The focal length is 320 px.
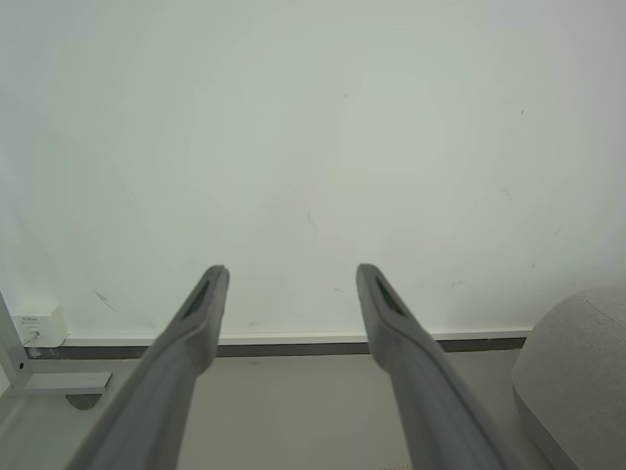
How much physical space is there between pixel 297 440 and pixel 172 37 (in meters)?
0.772

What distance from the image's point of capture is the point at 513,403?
72.1cm

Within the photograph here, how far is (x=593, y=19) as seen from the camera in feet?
1.982

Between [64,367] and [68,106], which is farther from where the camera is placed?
[64,367]

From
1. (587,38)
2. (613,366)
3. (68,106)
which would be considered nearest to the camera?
(613,366)

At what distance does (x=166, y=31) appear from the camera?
517 mm

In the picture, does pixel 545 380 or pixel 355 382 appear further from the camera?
pixel 355 382

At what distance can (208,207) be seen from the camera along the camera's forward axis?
2.087 ft

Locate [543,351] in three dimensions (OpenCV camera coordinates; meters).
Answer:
(0.408, 0.207, 0.575)

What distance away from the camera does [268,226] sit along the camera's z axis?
2.199 ft

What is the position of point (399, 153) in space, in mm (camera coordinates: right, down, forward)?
(170, -160, 652)

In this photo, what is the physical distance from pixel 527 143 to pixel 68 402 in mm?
1107

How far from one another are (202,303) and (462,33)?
689 mm

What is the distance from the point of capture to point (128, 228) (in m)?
0.628

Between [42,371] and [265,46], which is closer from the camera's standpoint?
[265,46]

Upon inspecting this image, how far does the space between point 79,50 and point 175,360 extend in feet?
2.180

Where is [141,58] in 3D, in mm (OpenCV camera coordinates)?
(-294, -305, 525)

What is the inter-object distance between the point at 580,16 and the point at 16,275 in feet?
4.080

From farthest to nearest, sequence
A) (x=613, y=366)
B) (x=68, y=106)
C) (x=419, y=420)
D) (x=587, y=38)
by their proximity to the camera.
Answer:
(x=587, y=38) > (x=68, y=106) > (x=613, y=366) > (x=419, y=420)

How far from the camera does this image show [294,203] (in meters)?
0.659

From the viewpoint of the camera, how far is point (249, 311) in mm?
744

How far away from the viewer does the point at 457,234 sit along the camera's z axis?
0.739 metres

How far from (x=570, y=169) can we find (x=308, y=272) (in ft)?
1.994
